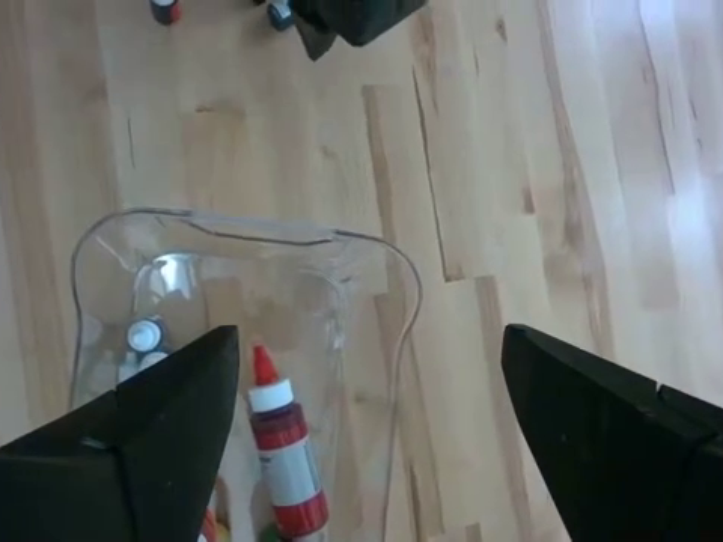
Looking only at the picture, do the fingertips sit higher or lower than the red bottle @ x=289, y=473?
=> Higher
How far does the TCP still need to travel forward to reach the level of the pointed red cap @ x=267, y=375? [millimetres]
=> 172 millimetres
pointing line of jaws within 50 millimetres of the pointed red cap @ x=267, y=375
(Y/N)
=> N
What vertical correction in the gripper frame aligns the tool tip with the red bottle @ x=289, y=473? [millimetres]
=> Down: 168 millimetres
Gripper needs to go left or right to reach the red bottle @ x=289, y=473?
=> Left
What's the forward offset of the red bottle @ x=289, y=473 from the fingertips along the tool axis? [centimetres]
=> 14.1 centimetres
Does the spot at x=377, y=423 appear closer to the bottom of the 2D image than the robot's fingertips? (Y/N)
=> Y
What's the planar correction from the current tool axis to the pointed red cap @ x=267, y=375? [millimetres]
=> Left: 55 millimetres and down: 118 millimetres
